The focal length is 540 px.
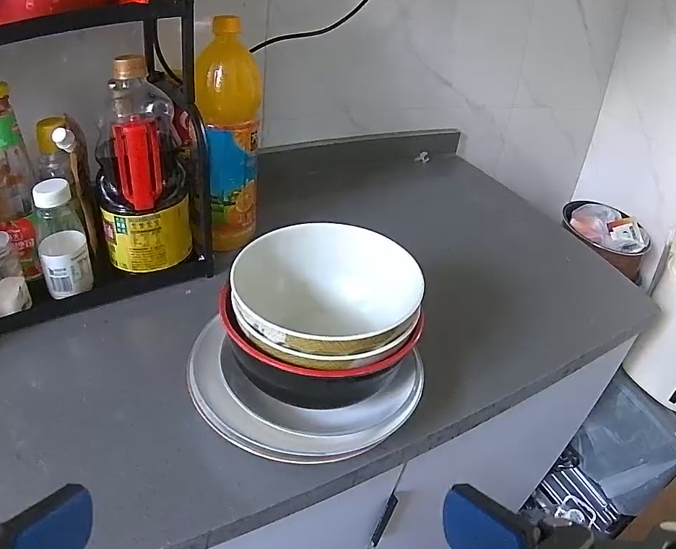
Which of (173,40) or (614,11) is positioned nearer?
(173,40)

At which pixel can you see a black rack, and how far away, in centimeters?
[160, 30], 62.7 centimeters

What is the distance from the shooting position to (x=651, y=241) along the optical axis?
122.8cm

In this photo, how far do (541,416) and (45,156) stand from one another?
68.6 centimetres

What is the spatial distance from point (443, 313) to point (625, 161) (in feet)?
3.19

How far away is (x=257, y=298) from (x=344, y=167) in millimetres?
510

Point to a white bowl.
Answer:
(326,284)

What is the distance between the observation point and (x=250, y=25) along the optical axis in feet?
2.28

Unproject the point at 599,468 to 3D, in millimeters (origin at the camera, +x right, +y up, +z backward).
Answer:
(578, -389, -1005)

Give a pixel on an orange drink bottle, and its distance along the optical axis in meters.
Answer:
(230, 130), 0.572 meters

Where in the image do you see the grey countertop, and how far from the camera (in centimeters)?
[58, 414], 43.2 centimeters

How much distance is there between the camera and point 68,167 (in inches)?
19.85

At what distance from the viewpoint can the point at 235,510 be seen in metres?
0.39

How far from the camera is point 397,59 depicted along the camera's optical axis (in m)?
0.86

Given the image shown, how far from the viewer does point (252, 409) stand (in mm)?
411

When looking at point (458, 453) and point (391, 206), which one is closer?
point (458, 453)

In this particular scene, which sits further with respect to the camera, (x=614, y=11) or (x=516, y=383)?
(x=614, y=11)

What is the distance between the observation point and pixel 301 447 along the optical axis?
397 mm

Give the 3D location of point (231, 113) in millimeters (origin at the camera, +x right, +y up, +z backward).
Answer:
(-112, 180, -564)

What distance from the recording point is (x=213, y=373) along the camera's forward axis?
43.9 cm

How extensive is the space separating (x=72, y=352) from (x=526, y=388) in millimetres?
483
